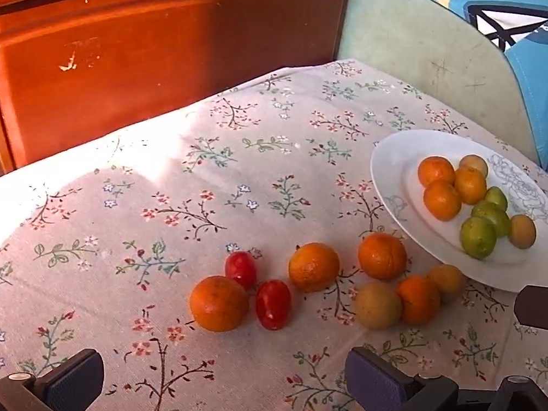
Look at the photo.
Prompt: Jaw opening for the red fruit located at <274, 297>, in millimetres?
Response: roughly 19 millimetres

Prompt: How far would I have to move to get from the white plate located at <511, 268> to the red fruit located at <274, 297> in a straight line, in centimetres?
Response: 19.8 centimetres

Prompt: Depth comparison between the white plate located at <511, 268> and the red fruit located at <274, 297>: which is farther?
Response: Looks like the white plate.

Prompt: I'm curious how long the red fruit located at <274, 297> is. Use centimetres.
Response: 2.8 centimetres end to end.

